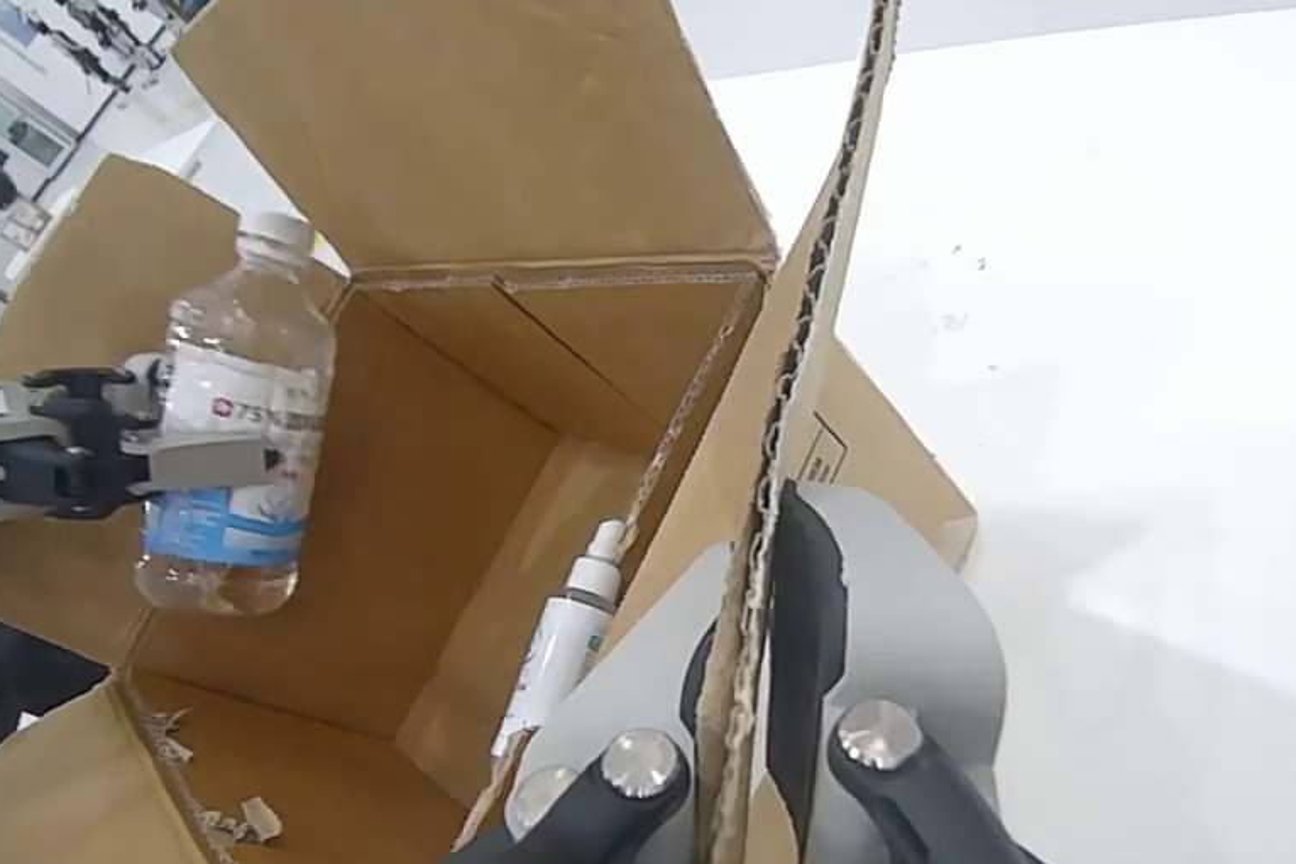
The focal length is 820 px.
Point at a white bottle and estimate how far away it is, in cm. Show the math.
Pixel: (249, 355)
Edge pixels: (213, 612), (269, 212)
Apparent size = √((269 - 213)² + (612 - 212)²) = 404 px
Physical size ≈ 17.2 cm
Distance from the camera = focal length × physical size / apparent size = 820 × 17.2 / 404 = 34.9 cm
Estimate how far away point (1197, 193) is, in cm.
34.3
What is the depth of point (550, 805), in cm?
8.2
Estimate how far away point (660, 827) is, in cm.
8.4
